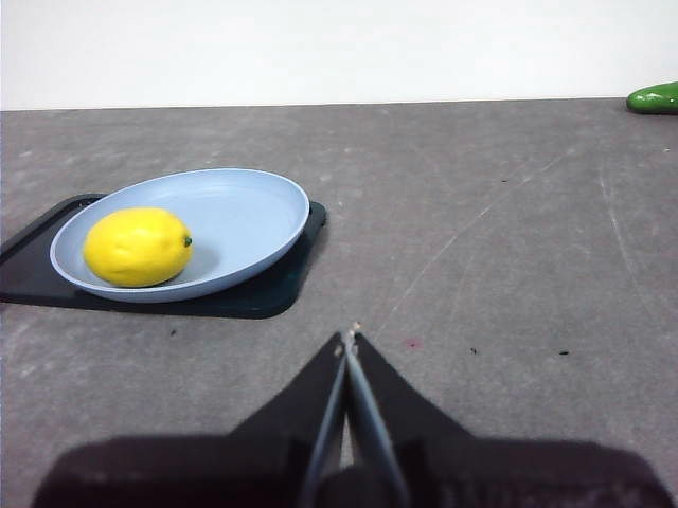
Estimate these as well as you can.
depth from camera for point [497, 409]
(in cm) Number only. 25.8
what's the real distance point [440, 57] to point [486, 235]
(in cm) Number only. 40.2
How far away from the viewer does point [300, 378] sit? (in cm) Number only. 10.0
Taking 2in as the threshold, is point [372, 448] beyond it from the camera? Yep.
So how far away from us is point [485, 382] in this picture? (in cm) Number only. 27.4
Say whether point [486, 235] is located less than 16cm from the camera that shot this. Nope.
